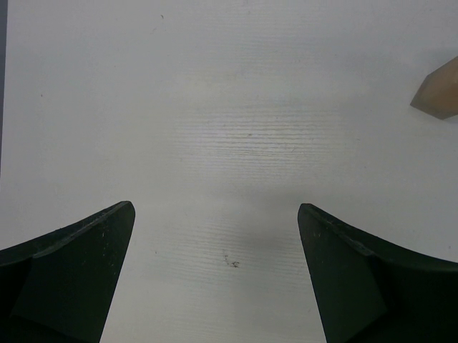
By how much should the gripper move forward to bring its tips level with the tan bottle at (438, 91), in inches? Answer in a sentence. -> The fingertips would come level with the tan bottle at (438, 91) after a forward move of 4.2 in.
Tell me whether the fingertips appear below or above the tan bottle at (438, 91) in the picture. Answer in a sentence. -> The fingertips appear below the tan bottle at (438, 91) in the picture.
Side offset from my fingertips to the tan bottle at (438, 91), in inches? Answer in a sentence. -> Taken left-right from the claw, the tan bottle at (438, 91) is located 6.7 in right.
